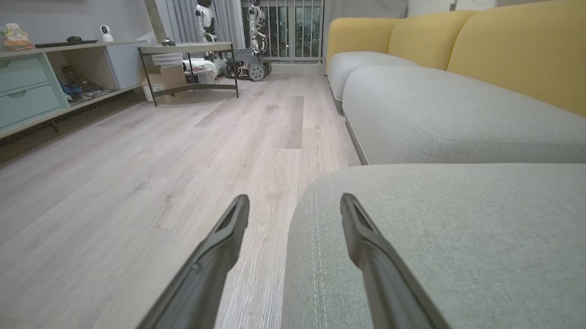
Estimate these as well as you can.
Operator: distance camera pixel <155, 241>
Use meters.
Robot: 0.69 m.
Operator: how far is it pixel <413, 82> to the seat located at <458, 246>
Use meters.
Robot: 0.87 m.
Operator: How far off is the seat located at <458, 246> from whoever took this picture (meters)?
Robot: 0.22 m.
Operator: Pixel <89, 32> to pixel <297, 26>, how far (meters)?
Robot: 2.60 m.
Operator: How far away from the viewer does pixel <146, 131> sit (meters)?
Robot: 1.49 m.
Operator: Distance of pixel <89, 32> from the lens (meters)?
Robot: 1.89 m.
